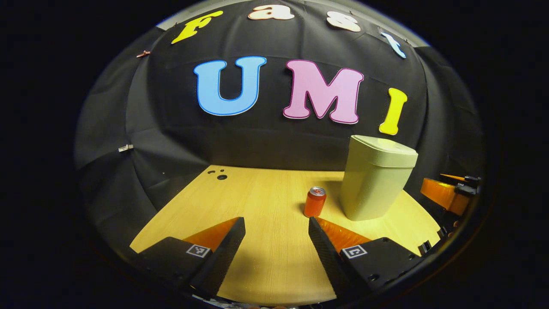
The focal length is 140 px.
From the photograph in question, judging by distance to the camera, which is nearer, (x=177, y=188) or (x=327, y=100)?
(x=327, y=100)

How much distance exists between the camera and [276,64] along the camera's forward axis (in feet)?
1.45

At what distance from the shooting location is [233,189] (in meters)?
0.56

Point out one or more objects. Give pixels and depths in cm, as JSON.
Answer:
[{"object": "pale wooden tabletop", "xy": [257, 201], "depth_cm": 49.8}, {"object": "pop can", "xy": [315, 201], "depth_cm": 38.7}, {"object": "garbage bin", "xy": [375, 178], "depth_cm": 29.6}]

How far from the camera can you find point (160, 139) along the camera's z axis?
577 mm

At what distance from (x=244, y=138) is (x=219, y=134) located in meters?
0.13

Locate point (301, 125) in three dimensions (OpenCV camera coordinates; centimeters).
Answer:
(11.7, -17.4, 58.5)

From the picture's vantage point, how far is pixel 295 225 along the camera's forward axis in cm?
38.6

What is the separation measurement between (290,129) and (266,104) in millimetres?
166

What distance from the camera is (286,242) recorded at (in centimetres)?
31.9

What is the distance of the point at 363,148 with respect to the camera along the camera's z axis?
0.33 metres

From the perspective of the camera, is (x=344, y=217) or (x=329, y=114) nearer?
(x=344, y=217)

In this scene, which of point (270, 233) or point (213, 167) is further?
point (213, 167)

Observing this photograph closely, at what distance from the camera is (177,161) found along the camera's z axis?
671 millimetres

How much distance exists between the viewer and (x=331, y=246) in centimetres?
8.4

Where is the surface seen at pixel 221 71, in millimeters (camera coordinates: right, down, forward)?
(-236, -437, 446)

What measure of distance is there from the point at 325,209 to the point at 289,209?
137mm

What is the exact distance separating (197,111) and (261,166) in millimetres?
463
